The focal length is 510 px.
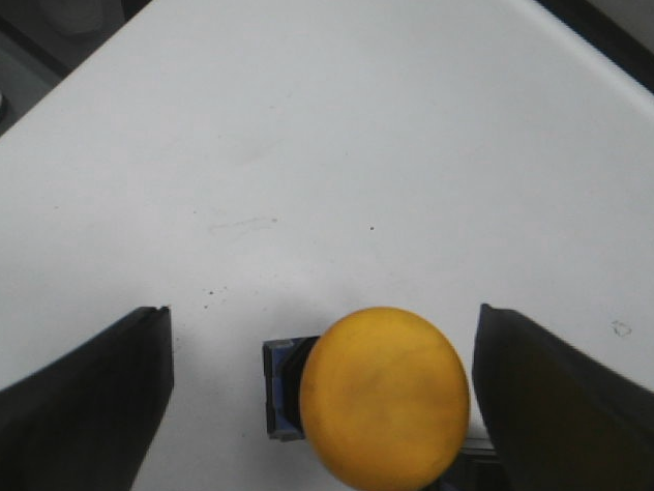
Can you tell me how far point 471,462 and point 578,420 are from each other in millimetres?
85

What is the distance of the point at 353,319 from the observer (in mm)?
116

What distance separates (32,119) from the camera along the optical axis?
17.8 cm

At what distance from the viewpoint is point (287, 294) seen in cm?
18.8

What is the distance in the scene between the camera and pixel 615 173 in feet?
0.796

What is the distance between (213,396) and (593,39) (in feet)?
0.807

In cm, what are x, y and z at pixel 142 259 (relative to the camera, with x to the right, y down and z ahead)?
(-6.4, 0.5, 17.7)

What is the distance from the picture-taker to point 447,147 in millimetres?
221

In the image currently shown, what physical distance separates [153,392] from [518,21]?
24.0cm

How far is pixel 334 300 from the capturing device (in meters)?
0.192

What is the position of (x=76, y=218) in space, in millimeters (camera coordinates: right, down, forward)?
(-86, -9, 174)

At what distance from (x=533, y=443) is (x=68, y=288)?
145 millimetres

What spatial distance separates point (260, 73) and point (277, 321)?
0.100 metres

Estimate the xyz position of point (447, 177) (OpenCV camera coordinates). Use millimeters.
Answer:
(52, -29, 217)

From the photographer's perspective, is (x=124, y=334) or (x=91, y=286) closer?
(x=124, y=334)

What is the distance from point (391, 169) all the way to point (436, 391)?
0.116 meters

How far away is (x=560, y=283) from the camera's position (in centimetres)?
21.9

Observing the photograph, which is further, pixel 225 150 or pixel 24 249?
pixel 225 150

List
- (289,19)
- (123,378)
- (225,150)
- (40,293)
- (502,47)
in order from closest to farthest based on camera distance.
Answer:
(123,378) < (40,293) < (225,150) < (289,19) < (502,47)

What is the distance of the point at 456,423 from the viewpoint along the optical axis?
114 millimetres

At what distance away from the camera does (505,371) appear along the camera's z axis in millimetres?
106

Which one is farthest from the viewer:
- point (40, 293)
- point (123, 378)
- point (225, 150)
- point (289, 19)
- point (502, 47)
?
point (502, 47)

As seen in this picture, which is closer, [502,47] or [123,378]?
[123,378]
